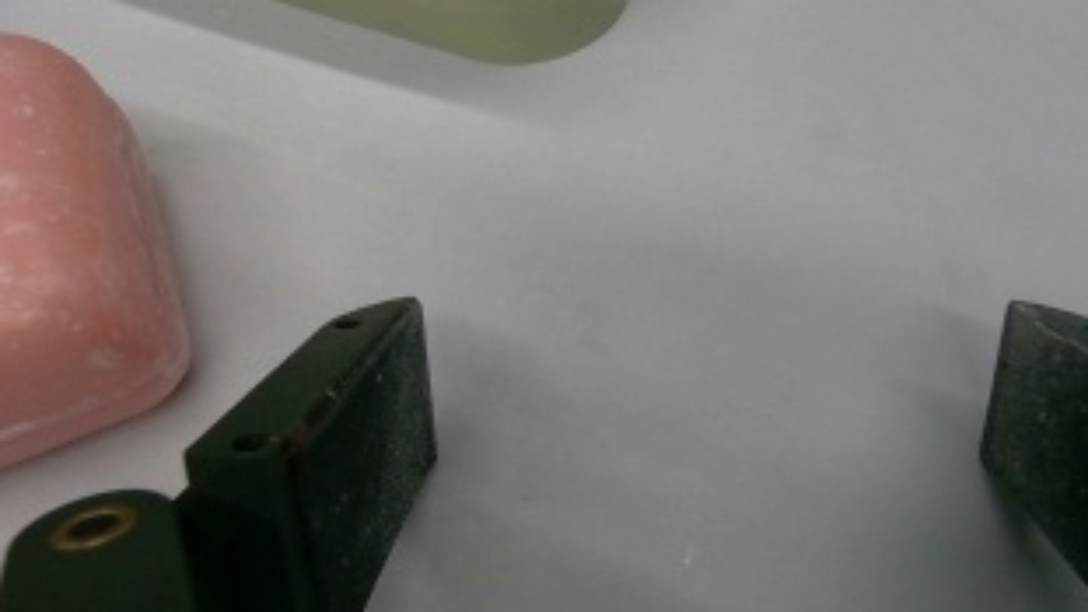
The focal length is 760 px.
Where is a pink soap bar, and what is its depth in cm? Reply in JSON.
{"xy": [47, 337], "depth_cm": 8.3}
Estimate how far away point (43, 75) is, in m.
0.097
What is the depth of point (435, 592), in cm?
9.4
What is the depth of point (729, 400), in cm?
10.6
